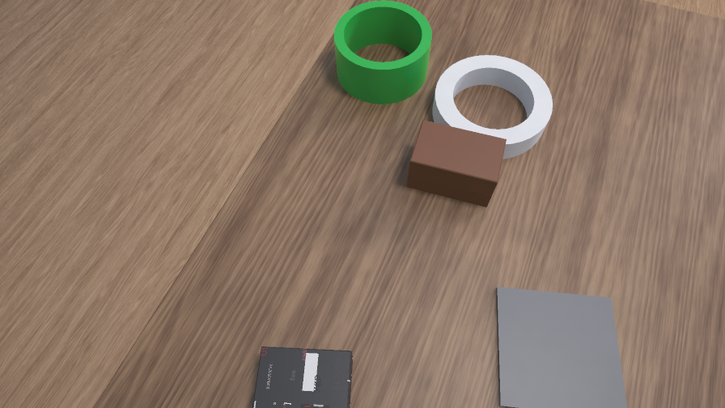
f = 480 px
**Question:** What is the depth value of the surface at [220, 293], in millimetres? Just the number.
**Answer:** 390

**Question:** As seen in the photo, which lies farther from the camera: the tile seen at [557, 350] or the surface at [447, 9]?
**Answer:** surface at [447, 9]

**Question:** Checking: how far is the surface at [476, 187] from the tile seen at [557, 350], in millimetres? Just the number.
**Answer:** 141

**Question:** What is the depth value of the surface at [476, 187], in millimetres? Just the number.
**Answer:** 400

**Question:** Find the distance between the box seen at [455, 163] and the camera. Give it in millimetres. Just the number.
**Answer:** 395

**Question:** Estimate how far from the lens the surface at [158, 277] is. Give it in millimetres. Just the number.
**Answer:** 1272

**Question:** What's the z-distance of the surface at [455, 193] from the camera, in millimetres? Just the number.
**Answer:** 418

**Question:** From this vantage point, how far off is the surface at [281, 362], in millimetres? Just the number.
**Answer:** 336

